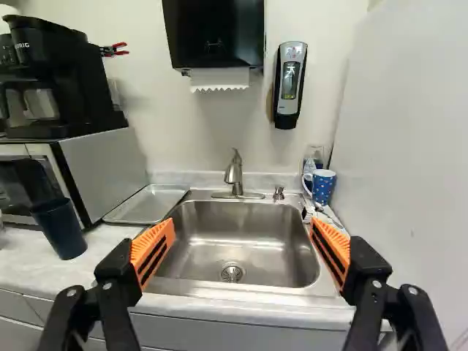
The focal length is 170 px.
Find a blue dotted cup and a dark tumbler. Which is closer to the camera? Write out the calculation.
Blue dotted cup: at (322, 188), depth ~ 72.2 cm
Dark tumbler: at (60, 231), depth ~ 46.5 cm
Comparison: 46.5 < 72.2
Closer to the camera: dark tumbler
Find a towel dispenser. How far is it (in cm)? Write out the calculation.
Location: (213, 33)
Endpoints: (167, 34), (263, 34)
Size in pixels = 263 - 167 = 96 px
Physical size ~ 28.8 cm
Depth = focal length * physical size / size in pixels = 170 * 28.8 / 96 = 51.0 cm
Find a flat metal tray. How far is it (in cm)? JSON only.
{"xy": [149, 204], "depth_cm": 78.5}
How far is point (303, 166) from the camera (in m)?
0.822
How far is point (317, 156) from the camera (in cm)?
80.9
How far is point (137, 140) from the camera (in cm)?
89.0
